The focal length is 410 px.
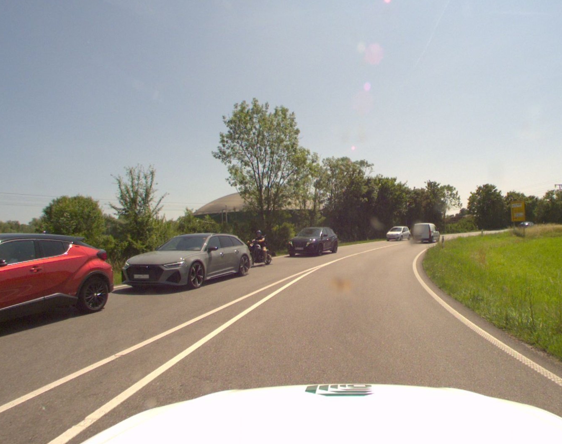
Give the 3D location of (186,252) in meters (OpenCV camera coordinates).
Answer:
(-2.49, 0.83, 11.56)

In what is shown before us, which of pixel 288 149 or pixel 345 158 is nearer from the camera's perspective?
pixel 288 149

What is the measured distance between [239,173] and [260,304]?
23582mm

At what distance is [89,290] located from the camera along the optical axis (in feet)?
27.1

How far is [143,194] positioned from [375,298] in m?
13.3

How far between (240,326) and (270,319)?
25.4 inches

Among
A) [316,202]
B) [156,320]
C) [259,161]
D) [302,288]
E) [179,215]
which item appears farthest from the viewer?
[316,202]

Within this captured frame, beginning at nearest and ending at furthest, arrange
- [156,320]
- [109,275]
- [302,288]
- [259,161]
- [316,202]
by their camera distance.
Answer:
[156,320]
[109,275]
[302,288]
[259,161]
[316,202]

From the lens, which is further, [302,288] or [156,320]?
[302,288]

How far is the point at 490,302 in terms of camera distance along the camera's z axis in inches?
279

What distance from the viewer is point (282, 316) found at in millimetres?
7208

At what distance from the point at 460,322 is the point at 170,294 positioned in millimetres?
6856

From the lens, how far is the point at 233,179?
31066 millimetres

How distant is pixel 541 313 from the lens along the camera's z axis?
5.90 meters

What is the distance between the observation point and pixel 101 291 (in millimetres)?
8475

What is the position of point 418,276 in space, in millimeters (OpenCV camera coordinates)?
(4374, 1675, 12315)

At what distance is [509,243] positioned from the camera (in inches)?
1618

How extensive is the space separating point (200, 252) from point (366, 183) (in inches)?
1375

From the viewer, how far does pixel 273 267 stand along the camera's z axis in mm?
16285

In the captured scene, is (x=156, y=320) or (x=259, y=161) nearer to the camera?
(x=156, y=320)

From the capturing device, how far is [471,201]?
75094 mm

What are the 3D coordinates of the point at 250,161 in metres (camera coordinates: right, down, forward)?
(-1.85, -4.05, 28.23)

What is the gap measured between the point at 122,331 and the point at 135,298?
9.91ft
